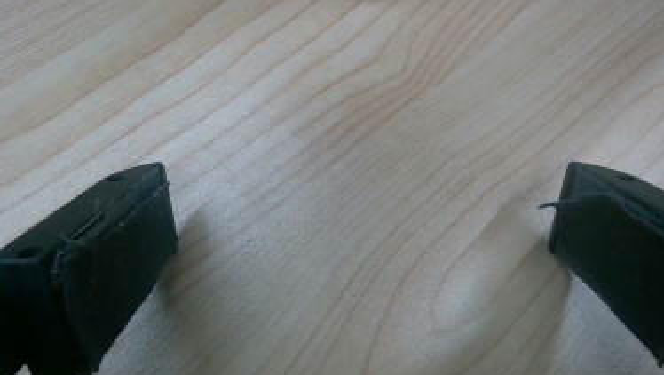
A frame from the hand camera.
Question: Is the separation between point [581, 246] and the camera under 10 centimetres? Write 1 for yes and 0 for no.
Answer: 1

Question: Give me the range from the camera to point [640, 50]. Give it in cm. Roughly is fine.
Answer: Close to 12 centimetres.

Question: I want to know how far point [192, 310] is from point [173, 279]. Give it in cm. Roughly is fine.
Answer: Looks like 1 centimetre.

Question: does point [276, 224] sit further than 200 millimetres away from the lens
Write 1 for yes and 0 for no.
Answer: 0

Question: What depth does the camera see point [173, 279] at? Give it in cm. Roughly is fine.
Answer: It's 10 centimetres away.

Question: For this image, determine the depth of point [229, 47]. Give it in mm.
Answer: Approximately 127 millimetres.

